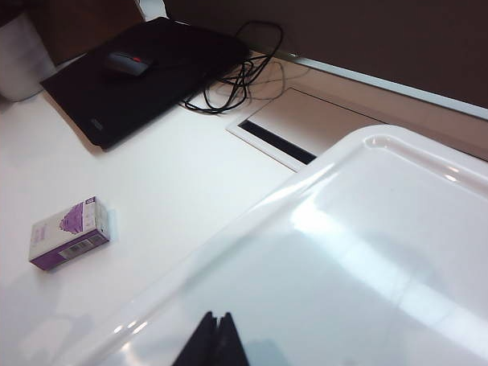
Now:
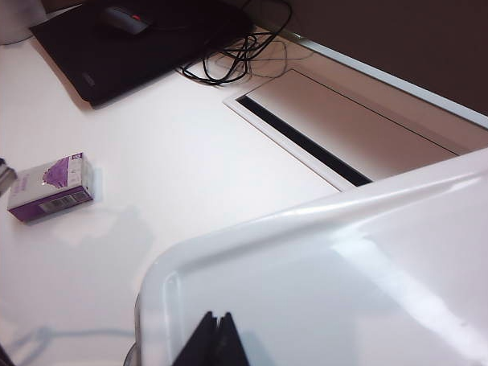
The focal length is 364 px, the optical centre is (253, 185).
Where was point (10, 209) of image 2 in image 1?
[31, 260]
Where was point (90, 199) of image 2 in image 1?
[106, 240]
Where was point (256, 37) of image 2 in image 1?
[252, 62]
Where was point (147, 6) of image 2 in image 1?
[147, 47]
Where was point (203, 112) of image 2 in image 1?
[208, 141]
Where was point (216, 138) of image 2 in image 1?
[222, 166]
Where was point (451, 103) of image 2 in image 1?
[454, 100]
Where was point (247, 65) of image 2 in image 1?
[246, 90]
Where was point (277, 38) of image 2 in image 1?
[273, 59]
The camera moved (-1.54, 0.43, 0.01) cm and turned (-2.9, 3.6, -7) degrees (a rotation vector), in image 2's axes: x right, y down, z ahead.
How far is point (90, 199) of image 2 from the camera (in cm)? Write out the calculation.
In image 1: (106, 240)
Lens distortion: small
Without the rotation = (106, 240) rotated by (2.9, -3.6, 7) degrees = (75, 203)
Disparity in x = 75 − 90 = -15 px
Pixels from centre = 75 − 253 = -178 px
Depth = (focal length × move right − pixels from centre × move ahead) ÷ disparity = (364 × (-1.54) − (-178) × 0.01) ÷ (-15) = (-560.56 − (-1.78)) ÷ (-15) = -558.78 ÷ (-15) = 37.3 cm
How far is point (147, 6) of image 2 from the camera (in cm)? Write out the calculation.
In image 1: (147, 47)
Lens distortion: small
Without the rotation = (147, 47) rotated by (2.9, -3.6, 7) degrees = (139, 9)
Disparity in x = 139 − 147 = -8 px, too small to triangulate
Depth ≈ 62.6 cm
